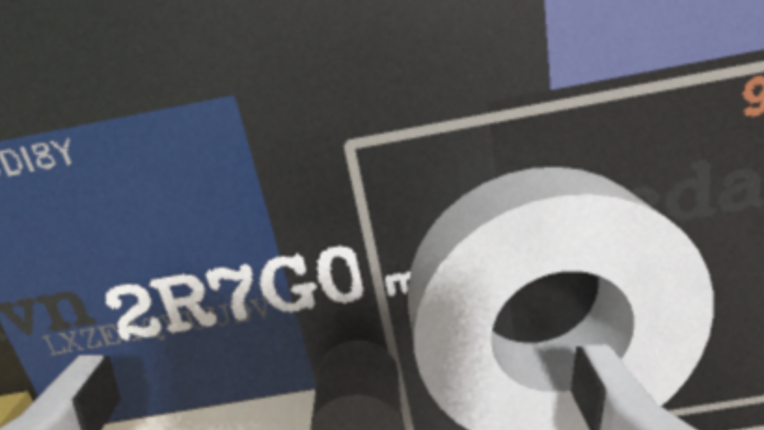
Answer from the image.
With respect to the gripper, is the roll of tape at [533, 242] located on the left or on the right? right
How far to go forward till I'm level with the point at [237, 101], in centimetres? 2.1 centimetres
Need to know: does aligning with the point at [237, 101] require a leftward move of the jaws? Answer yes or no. yes
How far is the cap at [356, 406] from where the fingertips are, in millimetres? 10 millimetres
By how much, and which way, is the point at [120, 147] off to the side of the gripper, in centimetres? left by 5.1 centimetres
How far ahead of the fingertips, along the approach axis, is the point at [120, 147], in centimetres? 2.1 centimetres
